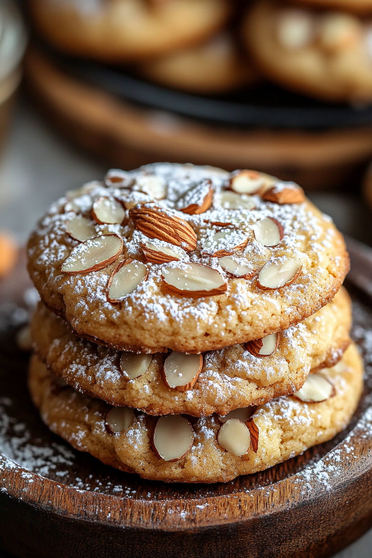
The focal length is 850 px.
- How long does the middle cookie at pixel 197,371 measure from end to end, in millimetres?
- 69 mm.
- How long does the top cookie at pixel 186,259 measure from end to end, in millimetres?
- 78 mm.
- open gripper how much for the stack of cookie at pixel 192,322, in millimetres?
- 87 mm.
